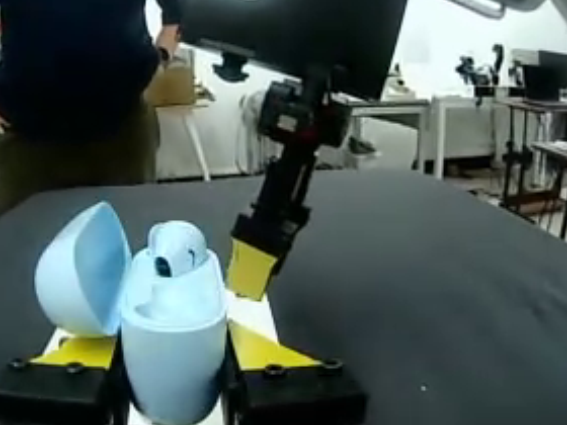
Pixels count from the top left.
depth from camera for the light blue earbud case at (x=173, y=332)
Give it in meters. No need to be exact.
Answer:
I'd estimate 0.08 meters.
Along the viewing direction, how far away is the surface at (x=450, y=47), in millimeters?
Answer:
Roughly 3127 millimeters.
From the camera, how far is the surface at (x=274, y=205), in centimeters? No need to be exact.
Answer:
The camera is 21 centimeters from the surface at (x=274, y=205).
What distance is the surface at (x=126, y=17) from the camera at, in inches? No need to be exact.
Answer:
Somewhere near 30 inches.
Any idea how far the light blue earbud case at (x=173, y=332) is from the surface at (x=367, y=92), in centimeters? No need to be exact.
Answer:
14 centimeters
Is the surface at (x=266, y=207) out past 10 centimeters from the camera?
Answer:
Yes.
